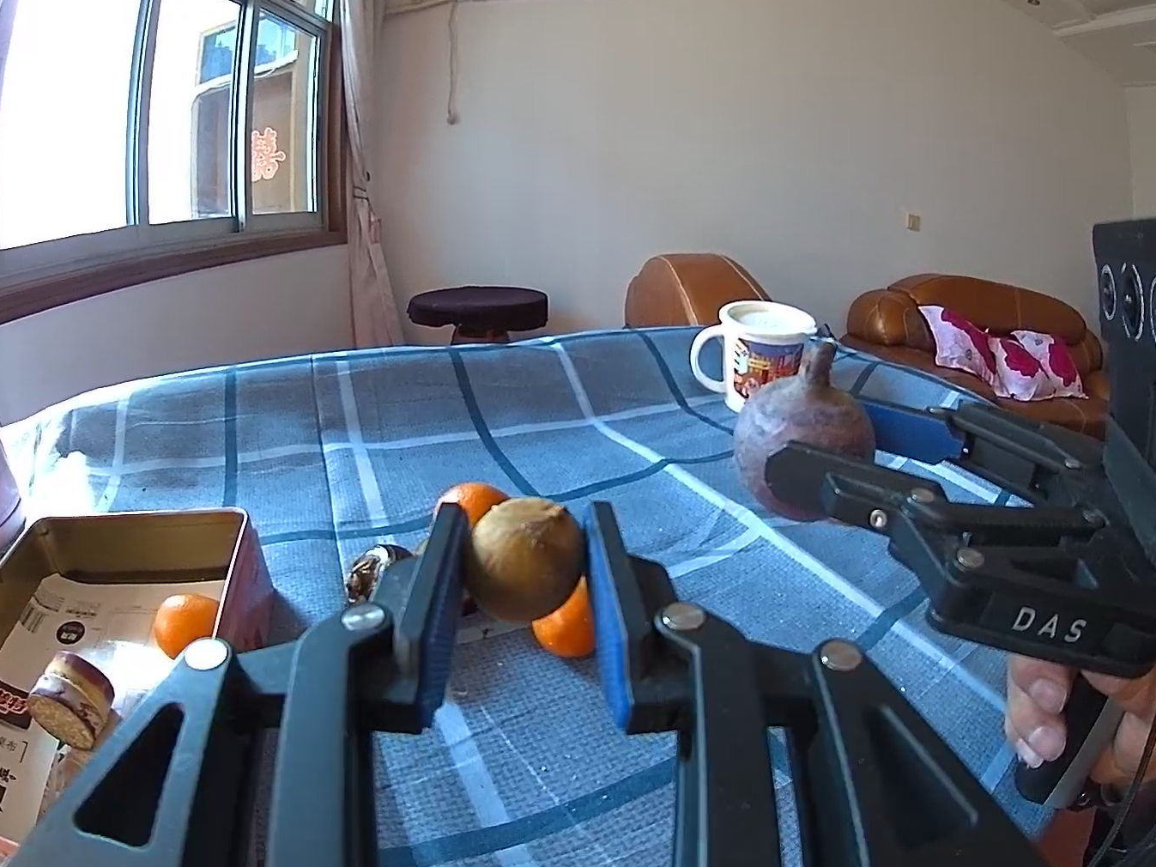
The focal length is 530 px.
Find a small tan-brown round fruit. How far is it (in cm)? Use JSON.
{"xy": [527, 554], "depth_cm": 10.0}
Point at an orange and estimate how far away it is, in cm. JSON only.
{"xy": [184, 621], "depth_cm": 17.3}
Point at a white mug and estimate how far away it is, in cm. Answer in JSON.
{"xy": [765, 337], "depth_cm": 44.6}
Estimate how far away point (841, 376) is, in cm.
48.7
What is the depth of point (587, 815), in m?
0.133
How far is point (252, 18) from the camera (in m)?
1.396
